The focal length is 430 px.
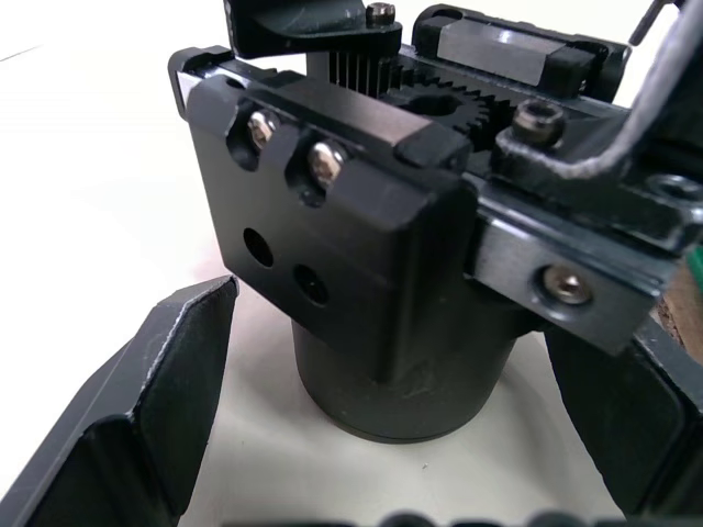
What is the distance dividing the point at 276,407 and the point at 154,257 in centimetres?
5.6

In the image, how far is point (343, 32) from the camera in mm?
68

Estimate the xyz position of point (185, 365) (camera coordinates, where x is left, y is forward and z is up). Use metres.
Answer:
(0.027, 0.069, -0.017)

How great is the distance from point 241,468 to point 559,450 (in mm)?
64

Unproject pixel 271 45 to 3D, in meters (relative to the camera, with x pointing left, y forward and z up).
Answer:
(0.012, 0.065, 0.033)

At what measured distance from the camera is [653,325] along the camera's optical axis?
0.069 metres

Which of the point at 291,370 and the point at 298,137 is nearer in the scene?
the point at 298,137

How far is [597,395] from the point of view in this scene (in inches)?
2.89

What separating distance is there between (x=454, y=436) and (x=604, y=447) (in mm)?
28

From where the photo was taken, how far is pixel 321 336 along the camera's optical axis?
0.062 meters

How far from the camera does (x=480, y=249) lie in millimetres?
55

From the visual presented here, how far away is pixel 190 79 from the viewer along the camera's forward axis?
6.9 cm

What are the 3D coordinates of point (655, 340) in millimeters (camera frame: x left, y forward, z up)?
(-48, 66, -12)

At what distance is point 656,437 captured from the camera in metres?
0.061

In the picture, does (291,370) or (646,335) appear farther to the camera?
(291,370)

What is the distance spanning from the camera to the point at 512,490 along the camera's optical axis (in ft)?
0.266

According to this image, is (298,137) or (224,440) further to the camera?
(224,440)

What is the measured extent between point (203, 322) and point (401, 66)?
5.6cm

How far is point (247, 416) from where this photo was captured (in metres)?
0.091

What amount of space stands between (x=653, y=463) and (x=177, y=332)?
74 millimetres

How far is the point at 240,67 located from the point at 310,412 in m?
0.068
